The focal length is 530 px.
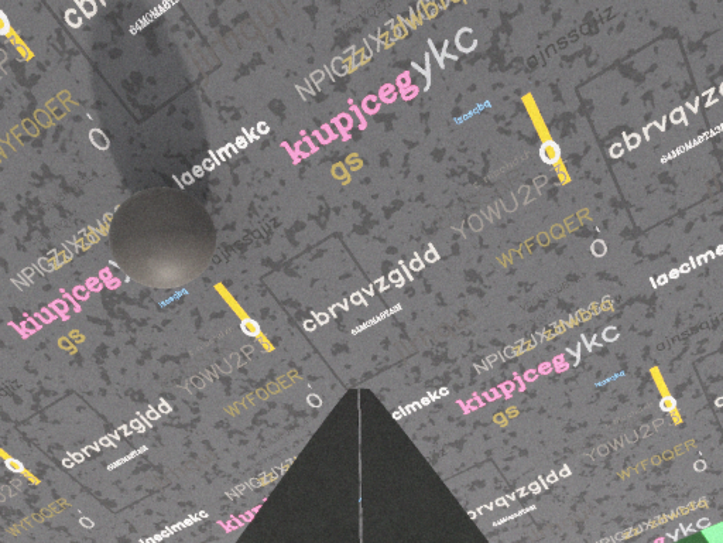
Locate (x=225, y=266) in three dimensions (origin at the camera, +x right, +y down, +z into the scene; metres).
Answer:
(-0.065, -0.002, 0.255)

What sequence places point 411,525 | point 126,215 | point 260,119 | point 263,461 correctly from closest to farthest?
1. point 411,525
2. point 126,215
3. point 260,119
4. point 263,461

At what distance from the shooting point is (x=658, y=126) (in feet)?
0.766

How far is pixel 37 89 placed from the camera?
0.720 ft

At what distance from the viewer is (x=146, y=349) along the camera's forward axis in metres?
0.272

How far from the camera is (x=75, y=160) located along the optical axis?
23.2cm

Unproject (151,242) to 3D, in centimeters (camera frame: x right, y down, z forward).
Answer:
(-8.1, -1.1, 20.4)

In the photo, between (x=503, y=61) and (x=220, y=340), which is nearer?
(x=503, y=61)

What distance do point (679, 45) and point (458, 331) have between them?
0.158 meters

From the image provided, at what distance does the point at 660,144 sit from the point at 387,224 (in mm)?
126

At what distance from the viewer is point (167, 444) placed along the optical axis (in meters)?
0.298

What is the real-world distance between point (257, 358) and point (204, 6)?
0.538ft

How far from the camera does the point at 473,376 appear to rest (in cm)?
28.5

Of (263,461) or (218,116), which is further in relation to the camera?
(263,461)

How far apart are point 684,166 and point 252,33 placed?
7.81 inches

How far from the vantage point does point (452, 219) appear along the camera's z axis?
24.8cm

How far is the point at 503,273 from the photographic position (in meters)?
0.261
